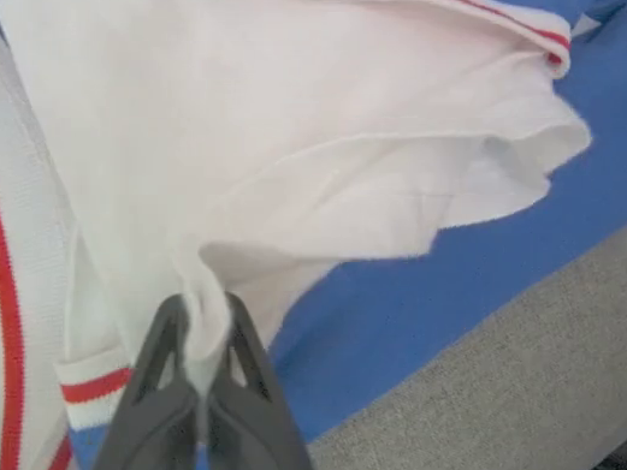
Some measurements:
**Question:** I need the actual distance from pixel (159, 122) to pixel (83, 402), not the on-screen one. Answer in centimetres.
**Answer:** 6.3 cm

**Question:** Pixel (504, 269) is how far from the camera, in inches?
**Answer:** 7.9 in

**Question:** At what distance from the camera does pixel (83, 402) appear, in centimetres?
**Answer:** 12.2 cm

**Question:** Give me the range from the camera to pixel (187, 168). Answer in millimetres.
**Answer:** 124 mm

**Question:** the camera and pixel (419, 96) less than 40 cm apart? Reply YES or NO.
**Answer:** YES

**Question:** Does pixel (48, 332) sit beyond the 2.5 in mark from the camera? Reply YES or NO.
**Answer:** YES

